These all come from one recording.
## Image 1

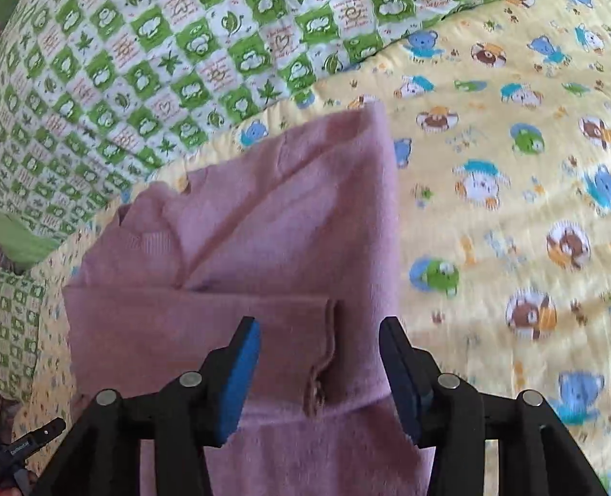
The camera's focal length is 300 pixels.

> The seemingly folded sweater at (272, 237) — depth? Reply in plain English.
Somewhere near 193 mm.
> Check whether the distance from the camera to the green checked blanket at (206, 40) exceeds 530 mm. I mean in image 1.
nope
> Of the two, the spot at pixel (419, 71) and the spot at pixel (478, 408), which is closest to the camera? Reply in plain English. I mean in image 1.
That would be the spot at pixel (478, 408).
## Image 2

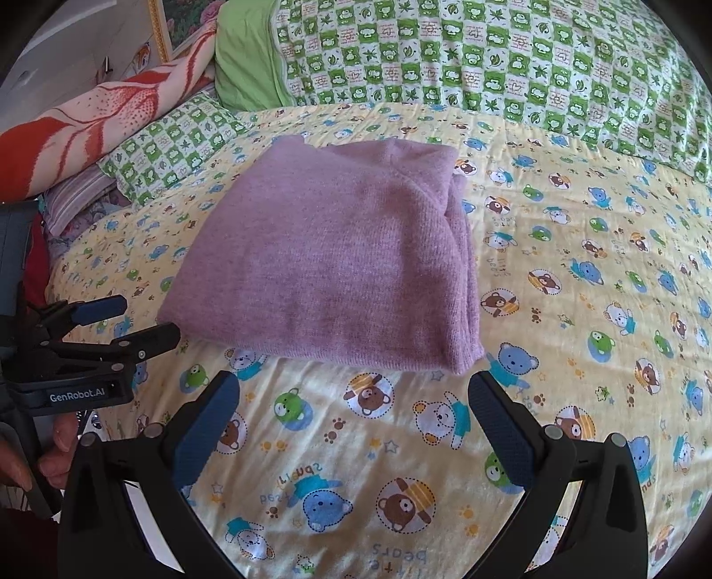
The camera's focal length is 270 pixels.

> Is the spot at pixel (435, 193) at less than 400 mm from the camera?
yep
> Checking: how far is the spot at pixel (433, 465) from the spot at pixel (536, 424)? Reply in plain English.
approx 72 mm
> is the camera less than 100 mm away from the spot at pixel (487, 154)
nope
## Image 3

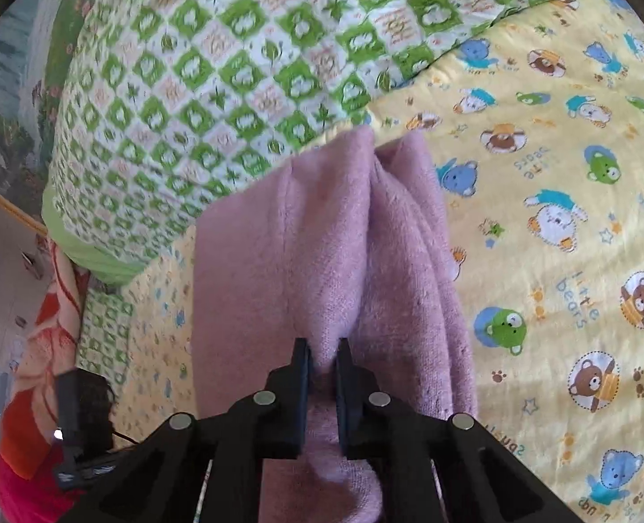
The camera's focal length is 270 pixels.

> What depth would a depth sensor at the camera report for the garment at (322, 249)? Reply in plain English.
127 mm, roughly.
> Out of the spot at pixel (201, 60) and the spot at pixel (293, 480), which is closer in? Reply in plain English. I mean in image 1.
The spot at pixel (293, 480), it seems.
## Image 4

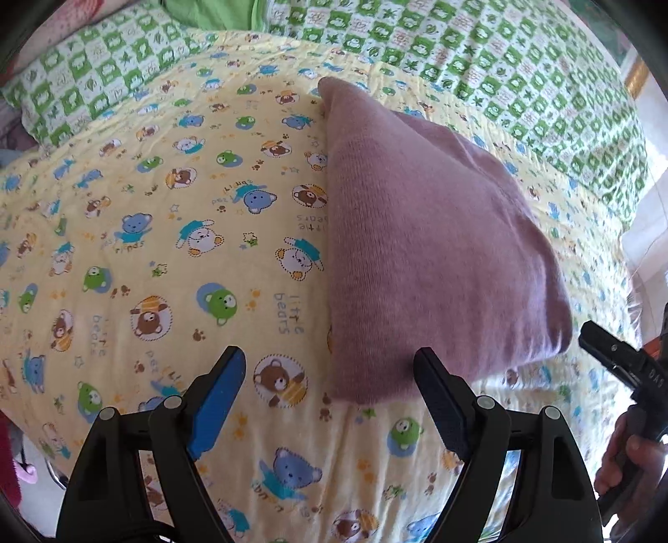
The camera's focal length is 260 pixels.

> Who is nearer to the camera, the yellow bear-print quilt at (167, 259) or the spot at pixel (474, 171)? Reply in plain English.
Closer: the yellow bear-print quilt at (167, 259)
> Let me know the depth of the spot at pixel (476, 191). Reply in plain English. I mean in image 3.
136 mm from the camera.
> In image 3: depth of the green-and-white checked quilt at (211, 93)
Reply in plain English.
It's roughly 235 mm from the lens.
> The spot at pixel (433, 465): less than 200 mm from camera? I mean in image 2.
yep
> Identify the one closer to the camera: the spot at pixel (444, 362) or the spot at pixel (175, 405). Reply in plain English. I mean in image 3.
Looks like the spot at pixel (444, 362).
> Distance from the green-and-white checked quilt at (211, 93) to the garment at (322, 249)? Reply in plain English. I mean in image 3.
Around 237 mm.
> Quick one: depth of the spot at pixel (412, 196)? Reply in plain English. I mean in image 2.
Roughly 170 mm.
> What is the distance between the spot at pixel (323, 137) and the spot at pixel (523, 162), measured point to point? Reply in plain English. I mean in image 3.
Around 201 mm.
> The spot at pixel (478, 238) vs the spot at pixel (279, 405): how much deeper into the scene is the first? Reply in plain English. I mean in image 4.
I'd say 27 mm.
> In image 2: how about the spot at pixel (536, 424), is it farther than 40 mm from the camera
yep
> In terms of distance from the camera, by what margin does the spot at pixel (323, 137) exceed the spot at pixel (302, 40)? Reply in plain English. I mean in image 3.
Approximately 77 mm.
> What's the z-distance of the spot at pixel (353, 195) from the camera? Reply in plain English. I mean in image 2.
It's 195 mm away.
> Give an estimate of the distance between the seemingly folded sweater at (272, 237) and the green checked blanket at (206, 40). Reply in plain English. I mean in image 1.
Around 220 mm, point to point.
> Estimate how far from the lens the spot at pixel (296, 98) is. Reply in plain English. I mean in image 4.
Around 297 mm.
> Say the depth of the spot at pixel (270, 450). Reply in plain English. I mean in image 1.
158 mm from the camera.
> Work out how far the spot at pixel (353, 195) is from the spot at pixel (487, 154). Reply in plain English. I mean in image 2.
I get 241 mm.
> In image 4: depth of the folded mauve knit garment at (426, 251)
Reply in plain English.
It's roughly 149 mm from the lens.
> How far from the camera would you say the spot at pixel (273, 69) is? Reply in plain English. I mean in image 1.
Depth: 261 mm.
